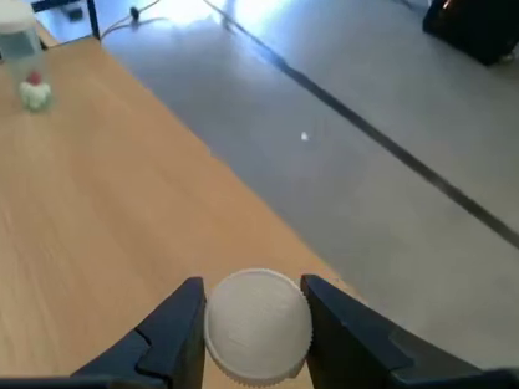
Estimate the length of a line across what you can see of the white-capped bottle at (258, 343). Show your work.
True span: about 2.6 cm
Endpoints: (258, 269), (258, 387)
Apparent span = 387 - 269 = 118 px
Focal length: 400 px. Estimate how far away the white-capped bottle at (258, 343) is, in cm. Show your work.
Distance = focal length * true span / apparent span = 400 * 2.6 / 118 = 8.8 cm
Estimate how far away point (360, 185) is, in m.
1.572
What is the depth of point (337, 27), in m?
2.251
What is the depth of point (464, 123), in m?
1.848
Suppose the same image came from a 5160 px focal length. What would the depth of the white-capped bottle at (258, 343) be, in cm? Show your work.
Distance = focal length * true span / apparent span = 5160 * 2.6 / 118 = 113.7 cm
